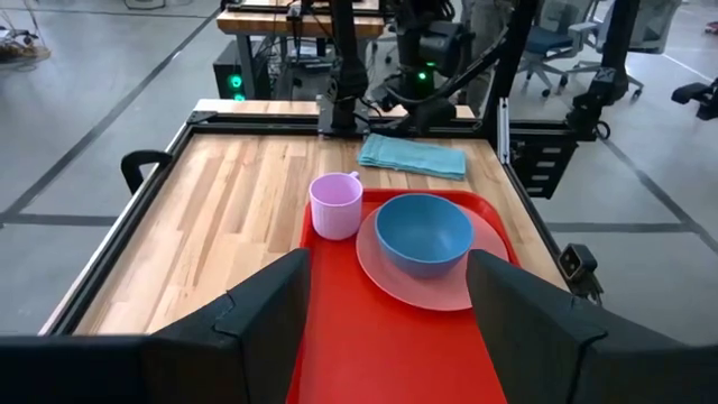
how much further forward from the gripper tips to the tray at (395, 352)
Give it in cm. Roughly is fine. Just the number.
28
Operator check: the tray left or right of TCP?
right
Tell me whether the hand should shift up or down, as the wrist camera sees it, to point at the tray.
down
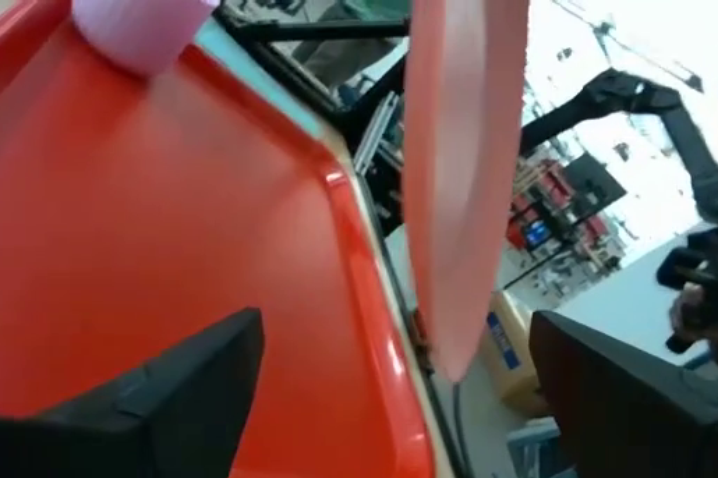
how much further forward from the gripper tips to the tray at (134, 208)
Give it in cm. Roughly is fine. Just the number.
19
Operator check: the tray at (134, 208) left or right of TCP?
left
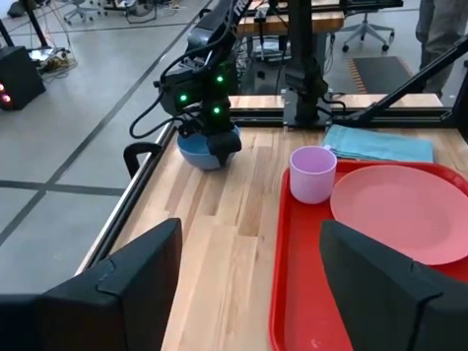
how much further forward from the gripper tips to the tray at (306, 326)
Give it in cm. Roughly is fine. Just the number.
27
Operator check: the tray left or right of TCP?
right
